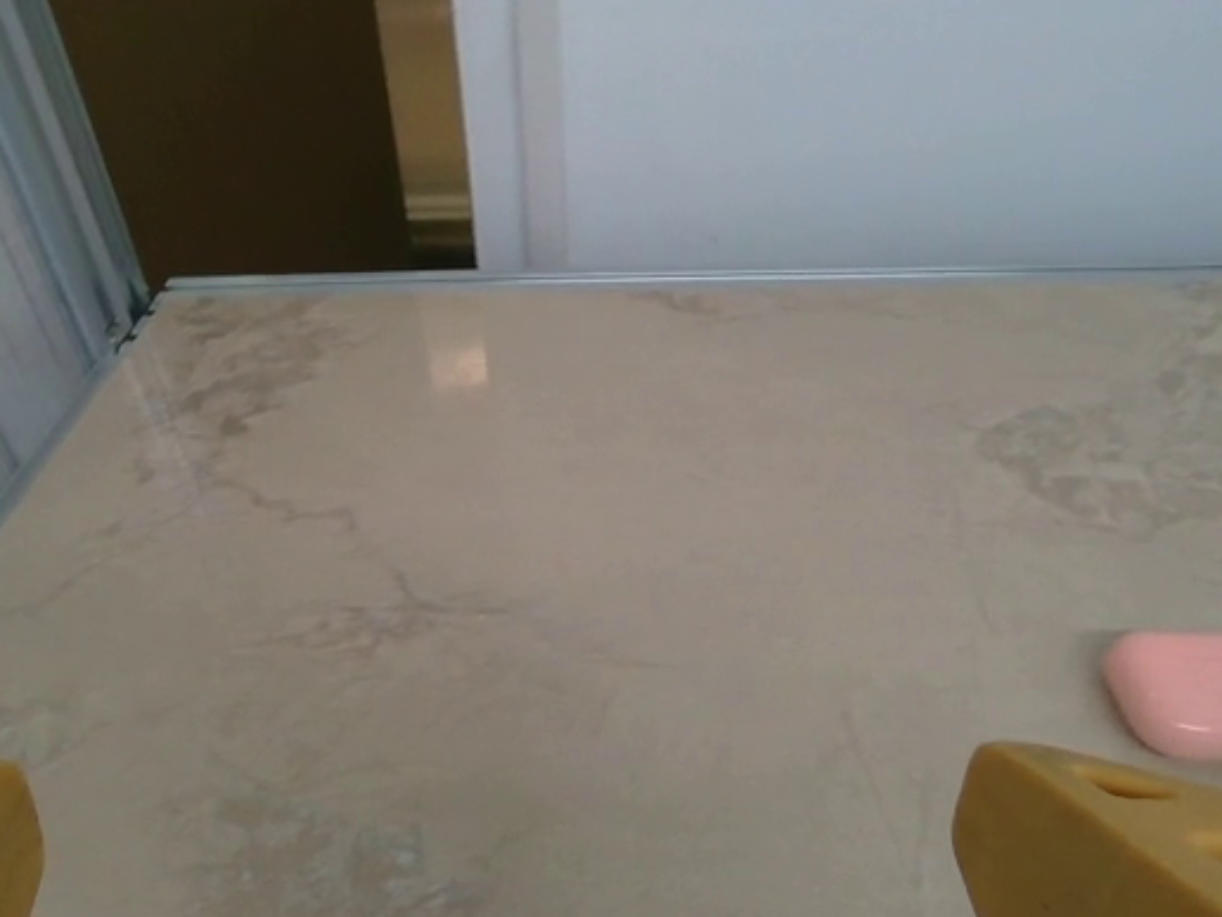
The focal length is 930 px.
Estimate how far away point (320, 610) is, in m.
0.38
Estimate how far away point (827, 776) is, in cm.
30.3
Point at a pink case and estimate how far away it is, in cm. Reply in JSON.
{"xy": [1182, 690], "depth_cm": 29.4}
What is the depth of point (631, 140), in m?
0.60
